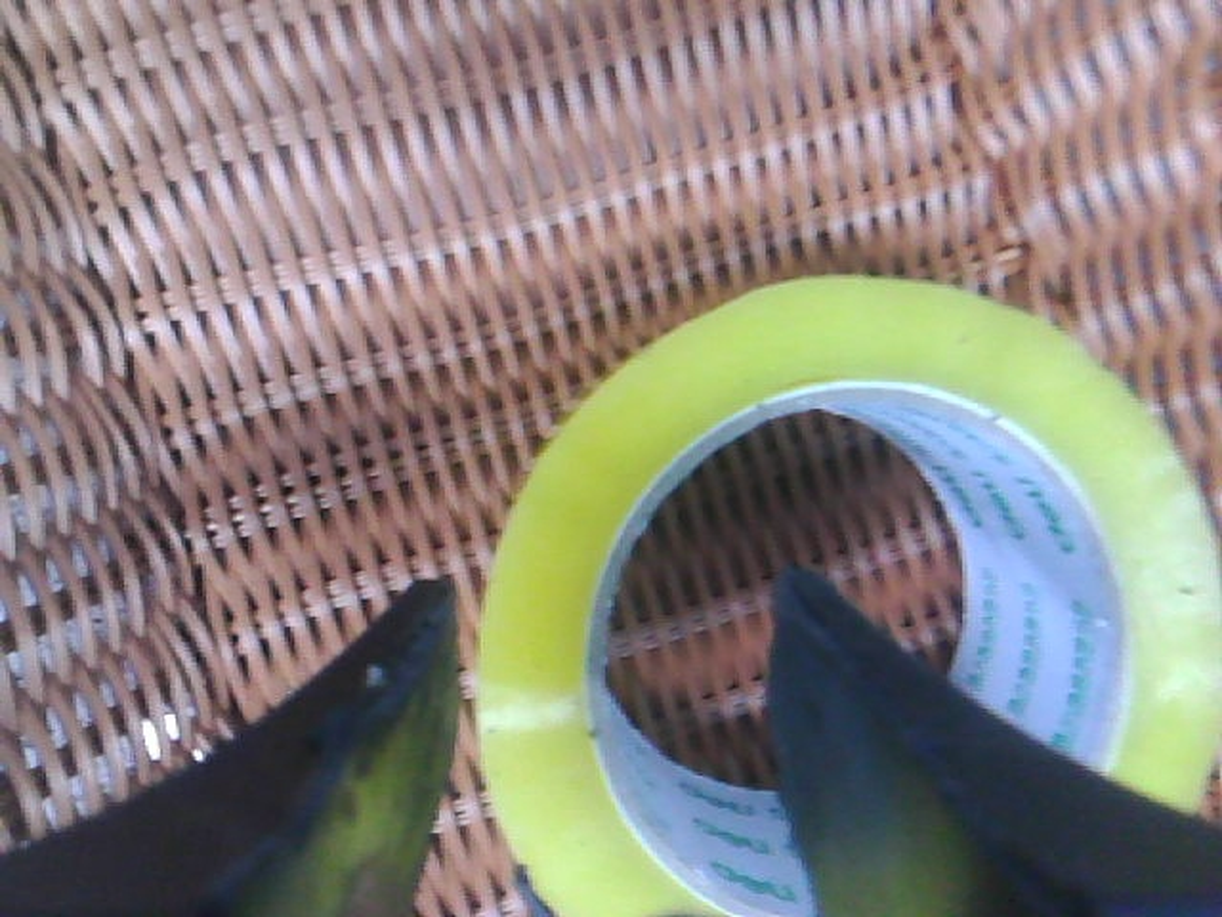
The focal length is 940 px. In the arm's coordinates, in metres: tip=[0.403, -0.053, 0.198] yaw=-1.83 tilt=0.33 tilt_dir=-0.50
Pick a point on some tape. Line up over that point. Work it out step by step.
Tape: at (1093, 621)
Where the gripper would land: (596, 647)
Offset right in the picture ≈ 0.078 m
Offset up in the picture ≈ 0.004 m
Picture right, in the arm's axes = (cos(yaw), sin(yaw)) = (cos(-1.83), sin(-1.83)) = (-0.256, -0.967)
Picture up, in the arm's axes = (-sin(yaw), cos(yaw)) = (0.967, -0.256)
Move = offset right × picture right + offset up × picture up = 0.078 × (-0.256, -0.967) + 0.004 × (0.967, -0.256) = (-0.016, -0.076) m
Target = tip + move = (0.403, -0.053) + (-0.016, -0.076) = (0.387, -0.129) m
Length of the move = √((-0.016)² + (-0.076)²) = 0.078 m
Already lined up (within 0.02 m)? 0.078 ≥ 0.02, so no
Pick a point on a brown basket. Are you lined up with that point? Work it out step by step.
Brown basket: at (329, 249)
Where the gripper would land: (596, 647)
Offset right in the picture ≈ -0.048 m
Offset up in the picture ≈ 0.062 m
Picture right, in the arm's axes = (cos(yaw), sin(yaw)) = (cos(-1.83), sin(-1.83)) = (-0.256, -0.967)
Picture up, in the arm's axes = (-sin(yaw), cos(yaw)) = (0.967, -0.256)
Move = offset right × picture right + offset up × picture up = -0.048 × (-0.256, -0.967) + 0.062 × (0.967, -0.256) = (0.072, 0.031) m
Target = tip + move = (0.403, -0.053) + (0.072, 0.031) = (0.475, -0.022) m
Length of the move = √(0.072² + 0.031²) = 0.078 m
Lined up (within 0.02 m)? 0.078 ≥ 0.02, so no
